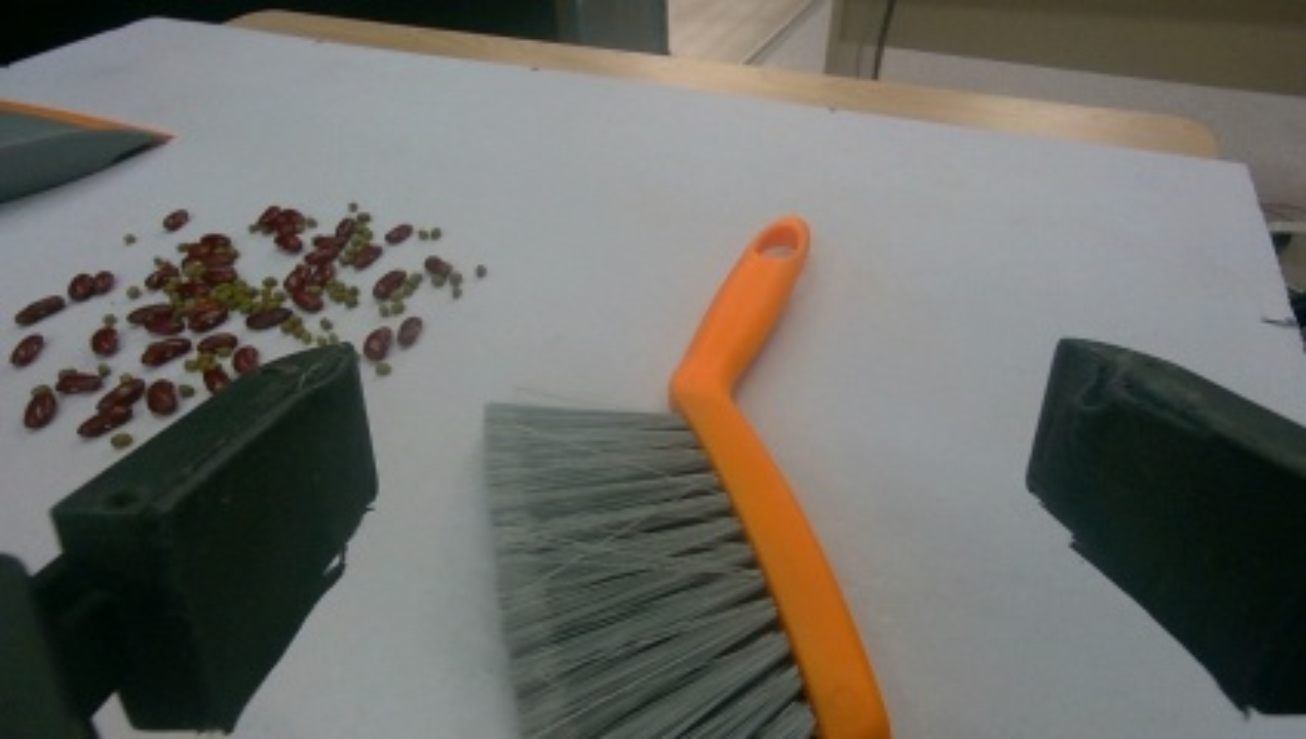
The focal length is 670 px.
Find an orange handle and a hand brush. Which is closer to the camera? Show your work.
Orange handle: at (750, 300), depth ≈ 24.0 cm
Hand brush: at (682, 632), depth ≈ 16.2 cm
Depths: 16.2 < 24.0
Closer to the camera: hand brush
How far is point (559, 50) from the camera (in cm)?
53.0
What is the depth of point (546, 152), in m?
0.36
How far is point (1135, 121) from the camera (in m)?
0.40
